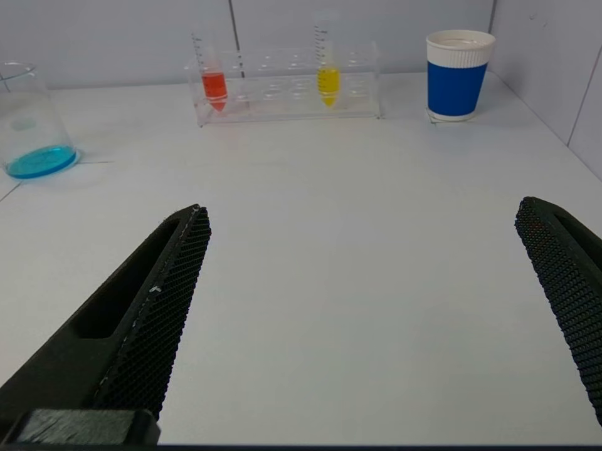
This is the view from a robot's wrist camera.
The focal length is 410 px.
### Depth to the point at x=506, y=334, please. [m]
0.244

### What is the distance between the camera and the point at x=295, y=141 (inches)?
19.0

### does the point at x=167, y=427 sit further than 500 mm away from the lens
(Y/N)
N

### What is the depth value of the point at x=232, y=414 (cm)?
22.4

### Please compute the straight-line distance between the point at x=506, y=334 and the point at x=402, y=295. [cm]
7.0

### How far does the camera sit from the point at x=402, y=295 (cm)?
27.9

